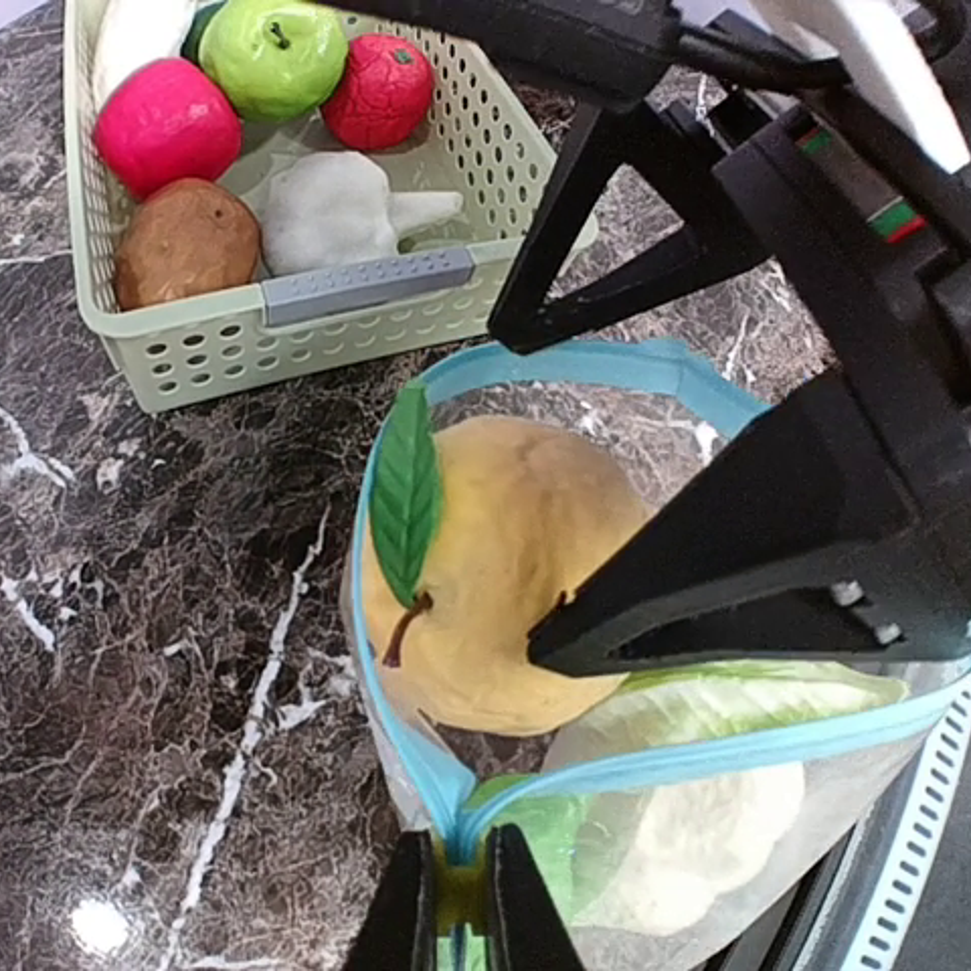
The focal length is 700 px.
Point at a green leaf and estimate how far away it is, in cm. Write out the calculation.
Pixel: (407, 504)
Edges: (373, 495), (442, 495)
Size in pixels = 442 − 373 = 69 px
Actual size ≈ 1.4 cm
Distance from the camera = focal length × actual size / size in pixels = 700 × 1.4 / 69 = 14.2 cm
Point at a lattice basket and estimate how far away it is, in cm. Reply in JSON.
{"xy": [268, 322], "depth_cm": 23.5}
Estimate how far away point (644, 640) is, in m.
0.120
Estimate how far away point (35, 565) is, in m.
0.256
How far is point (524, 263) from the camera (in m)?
0.168
